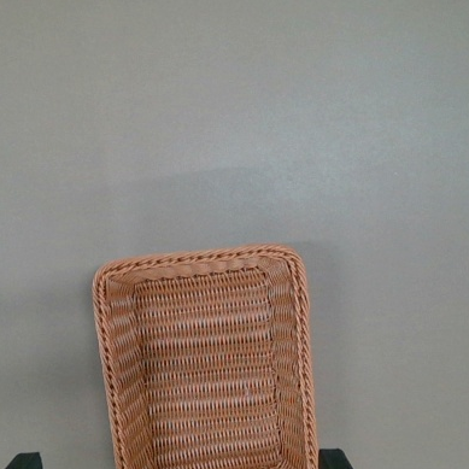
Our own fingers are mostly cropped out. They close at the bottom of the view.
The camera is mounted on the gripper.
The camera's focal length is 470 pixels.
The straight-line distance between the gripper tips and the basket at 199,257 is 15 in.
